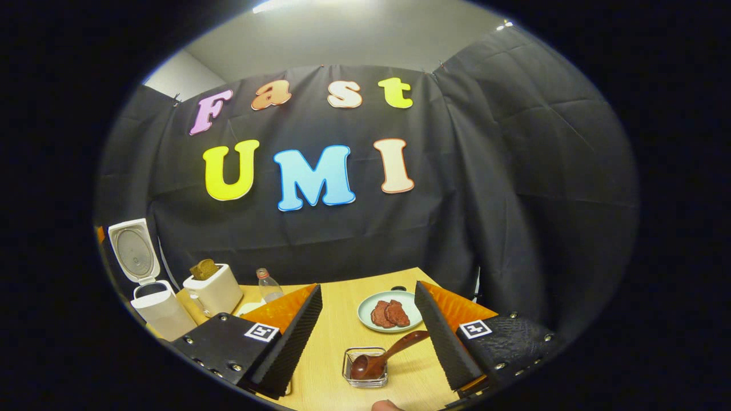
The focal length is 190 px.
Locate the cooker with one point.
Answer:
[157, 311]

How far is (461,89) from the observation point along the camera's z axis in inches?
28.83

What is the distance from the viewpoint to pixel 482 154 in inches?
27.04

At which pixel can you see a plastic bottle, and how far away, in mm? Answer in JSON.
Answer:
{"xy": [268, 285], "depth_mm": 364}

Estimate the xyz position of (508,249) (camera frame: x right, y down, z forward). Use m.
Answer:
(0.573, 0.183, 0.559)

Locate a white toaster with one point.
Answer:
[214,288]

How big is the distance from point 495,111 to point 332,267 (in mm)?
1120

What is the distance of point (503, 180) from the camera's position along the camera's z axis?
607mm

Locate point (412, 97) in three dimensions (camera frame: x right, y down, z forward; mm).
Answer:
(263, -720, 843)

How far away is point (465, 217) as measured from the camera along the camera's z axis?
2.478 feet

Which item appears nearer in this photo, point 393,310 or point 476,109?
point 393,310

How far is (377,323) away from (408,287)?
21.2 centimetres

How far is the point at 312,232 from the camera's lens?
0.746m

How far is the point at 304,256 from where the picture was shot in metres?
0.739

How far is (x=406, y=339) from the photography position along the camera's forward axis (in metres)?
0.178

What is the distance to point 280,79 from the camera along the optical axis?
69.8 centimetres

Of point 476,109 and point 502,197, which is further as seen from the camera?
point 476,109

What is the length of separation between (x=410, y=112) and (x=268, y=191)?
82.9cm

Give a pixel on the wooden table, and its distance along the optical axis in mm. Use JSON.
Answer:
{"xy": [337, 325], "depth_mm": 397}

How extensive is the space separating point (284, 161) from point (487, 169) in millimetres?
897

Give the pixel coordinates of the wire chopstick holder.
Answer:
(366, 383)

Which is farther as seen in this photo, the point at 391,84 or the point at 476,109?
the point at 391,84
